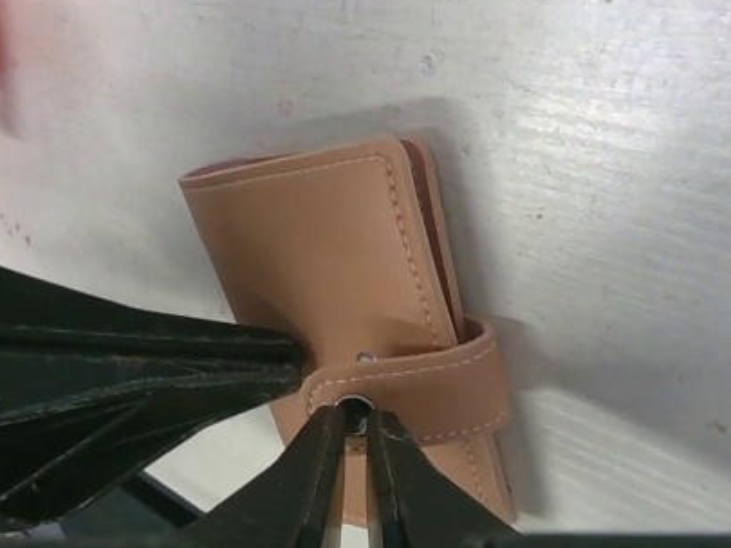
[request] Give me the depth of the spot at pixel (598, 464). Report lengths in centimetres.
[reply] approx. 15.4 centimeters
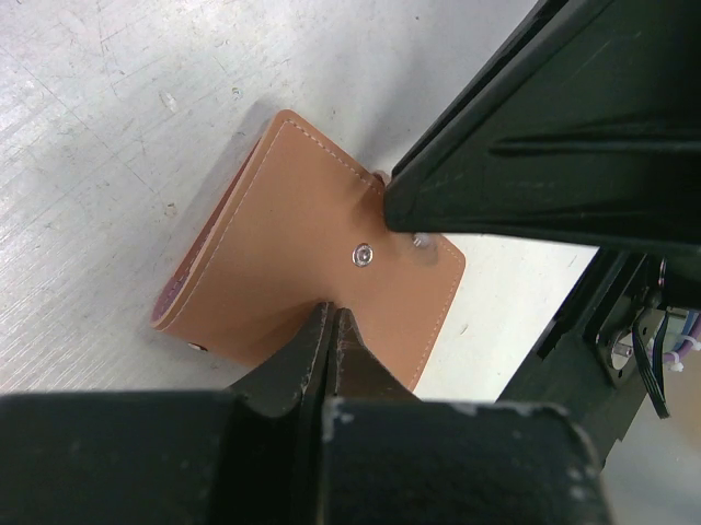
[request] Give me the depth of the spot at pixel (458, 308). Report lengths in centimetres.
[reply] approx. 21.2 centimeters
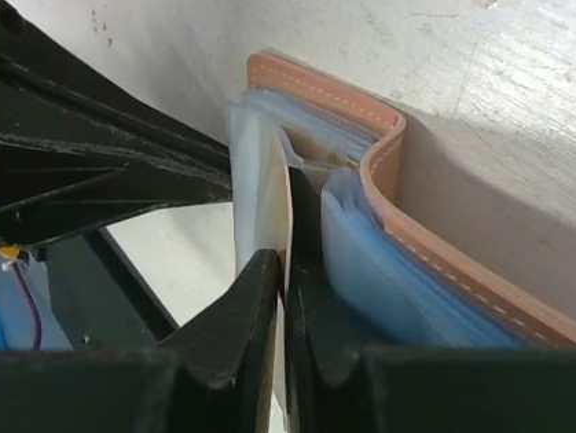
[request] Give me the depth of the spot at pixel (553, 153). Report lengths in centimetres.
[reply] approx. 10.3 centimeters
